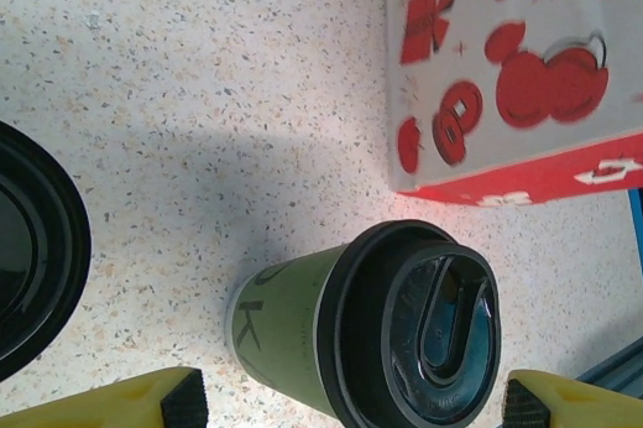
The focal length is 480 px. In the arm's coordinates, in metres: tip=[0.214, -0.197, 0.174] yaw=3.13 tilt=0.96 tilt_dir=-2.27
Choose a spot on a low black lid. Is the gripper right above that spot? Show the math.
Low black lid: pixel (19, 225)
Spot straight below the gripper: (108, 350)
Error right in the picture ~ -0.045 m
Error up in the picture ~ 0.045 m
Picture right, in the arm's axes = (cos(yaw), sin(yaw)) = (cos(3.13), sin(3.13)) = (-1.000, 0.012)
Picture up, in the arm's axes = (-sin(yaw), cos(yaw)) = (-0.012, -1.000)
Move = error right * picture right + error up * picture up = -0.045 * (-1.000, 0.012) + 0.045 * (-0.012, -1.000) = (0.044, -0.046) m
Target = tip + move = (0.214, -0.197) + (0.044, -0.046) = (0.258, -0.243) m
Distance to move = sqrt(0.044**2 + (-0.046)**2) = 0.064 m
Lined up (within 0.02 m)? 0.064 >= 0.02, so no
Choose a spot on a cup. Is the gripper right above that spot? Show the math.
Cup: pixel (376, 330)
Spot straight below the gripper: (108, 350)
Error right in the picture ~ 0.049 m
Error up in the picture ~ 0.011 m
Picture right, in the arm's axes = (cos(yaw), sin(yaw)) = (cos(3.13), sin(3.13)) = (-1.000, 0.012)
Picture up, in the arm's axes = (-sin(yaw), cos(yaw)) = (-0.012, -1.000)
Move = error right * picture right + error up * picture up = 0.049 * (-1.000, 0.012) + 0.011 * (-0.012, -1.000) = (-0.049, -0.010) m
Target = tip + move = (0.214, -0.197) + (-0.049, -0.010) = (0.165, -0.207) m
Distance to move = sqrt((-0.049)**2 + (-0.010)**2) = 0.050 m
Lined up (within 0.02 m)? 0.050 >= 0.02, so no
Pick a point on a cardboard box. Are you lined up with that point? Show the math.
Cardboard box: pixel (565, 50)
Spot straight below the gripper: (108, 350)
Error right in the picture ~ 0.148 m
Error up in the picture ~ 0.140 m
Picture right, in the arm's axes = (cos(yaw), sin(yaw)) = (cos(3.13), sin(3.13)) = (-1.000, 0.012)
Picture up, in the arm's axes = (-sin(yaw), cos(yaw)) = (-0.012, -1.000)
Move = error right * picture right + error up * picture up = 0.148 * (-1.000, 0.012) + 0.140 * (-0.012, -1.000) = (-0.150, -0.138) m
Target = tip + move = (0.214, -0.197) + (-0.150, -0.138) = (0.064, -0.335) m
Distance to move = sqrt((-0.150)**2 + (-0.138)**2) = 0.204 m
Lined up (within 0.02 m)? 0.204 >= 0.02, so no
